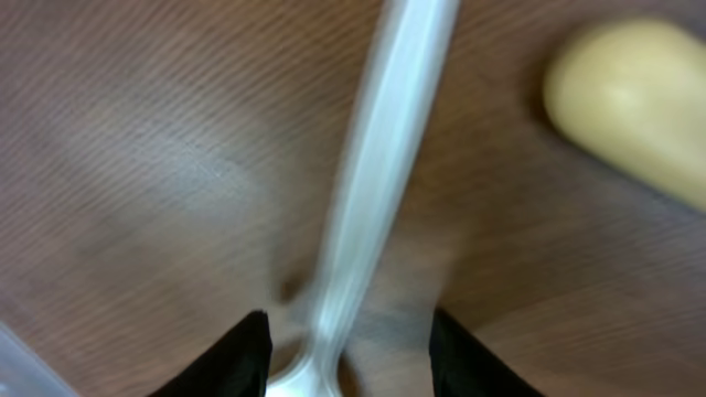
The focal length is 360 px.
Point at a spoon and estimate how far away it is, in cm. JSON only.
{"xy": [395, 97], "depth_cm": 7.5}
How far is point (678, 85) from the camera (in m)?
0.061
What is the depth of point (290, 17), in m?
0.073
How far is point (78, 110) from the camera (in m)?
0.089
